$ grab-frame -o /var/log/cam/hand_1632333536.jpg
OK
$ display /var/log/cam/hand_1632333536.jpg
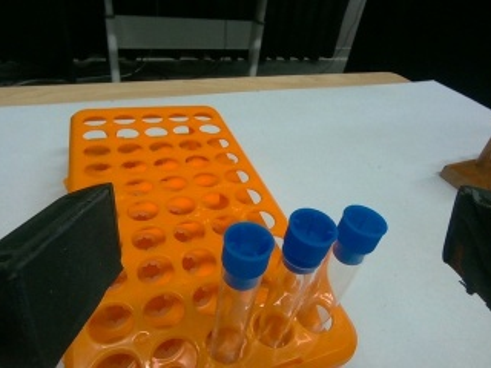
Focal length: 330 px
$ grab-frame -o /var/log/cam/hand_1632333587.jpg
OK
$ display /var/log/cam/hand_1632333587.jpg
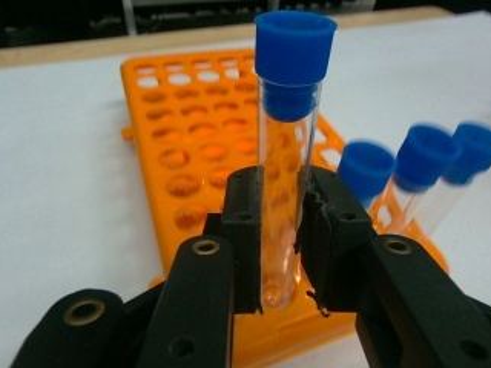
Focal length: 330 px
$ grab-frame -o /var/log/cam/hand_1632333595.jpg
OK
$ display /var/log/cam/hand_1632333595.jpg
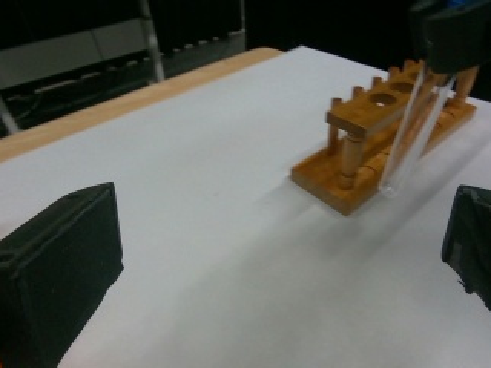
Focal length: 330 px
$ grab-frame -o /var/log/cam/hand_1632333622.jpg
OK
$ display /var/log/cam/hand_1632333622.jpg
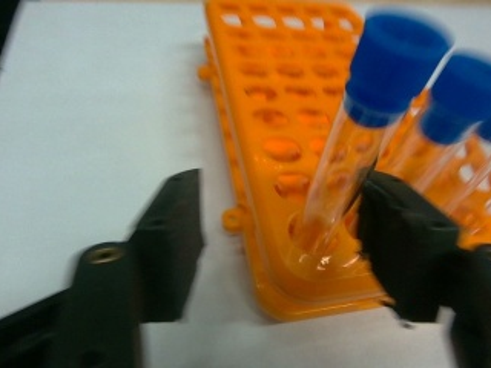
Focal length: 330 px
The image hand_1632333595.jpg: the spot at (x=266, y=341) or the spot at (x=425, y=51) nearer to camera spot at (x=425, y=51)
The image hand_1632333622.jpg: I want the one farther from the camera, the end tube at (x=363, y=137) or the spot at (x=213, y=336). spot at (x=213, y=336)
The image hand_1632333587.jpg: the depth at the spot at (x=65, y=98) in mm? 311
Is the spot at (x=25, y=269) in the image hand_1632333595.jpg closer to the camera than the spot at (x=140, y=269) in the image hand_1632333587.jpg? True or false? true
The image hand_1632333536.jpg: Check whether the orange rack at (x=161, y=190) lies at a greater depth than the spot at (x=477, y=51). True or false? false
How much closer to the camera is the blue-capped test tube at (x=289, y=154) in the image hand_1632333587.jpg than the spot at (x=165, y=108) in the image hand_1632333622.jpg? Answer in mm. 170
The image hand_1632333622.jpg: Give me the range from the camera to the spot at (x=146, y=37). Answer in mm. 306
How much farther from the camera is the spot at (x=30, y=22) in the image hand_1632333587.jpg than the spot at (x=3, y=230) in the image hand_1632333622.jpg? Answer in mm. 1444
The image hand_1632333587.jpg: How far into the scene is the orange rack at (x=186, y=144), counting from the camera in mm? 201
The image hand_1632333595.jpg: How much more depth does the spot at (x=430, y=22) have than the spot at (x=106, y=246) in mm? 42
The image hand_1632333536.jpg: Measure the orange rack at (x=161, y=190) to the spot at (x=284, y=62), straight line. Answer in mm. 2526
